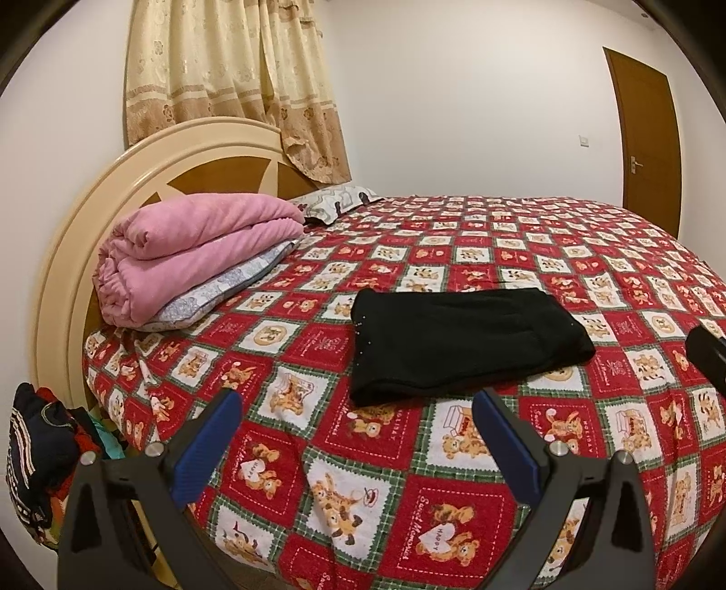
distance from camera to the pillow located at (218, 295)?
About 50.9 centimetres

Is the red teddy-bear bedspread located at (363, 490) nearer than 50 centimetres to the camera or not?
Yep

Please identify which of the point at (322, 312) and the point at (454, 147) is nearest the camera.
The point at (322, 312)

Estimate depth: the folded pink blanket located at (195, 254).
About 48.4 centimetres

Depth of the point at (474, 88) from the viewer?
About 154.4 centimetres

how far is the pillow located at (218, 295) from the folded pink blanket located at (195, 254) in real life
About 9.7 centimetres

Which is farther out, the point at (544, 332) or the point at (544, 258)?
The point at (544, 258)

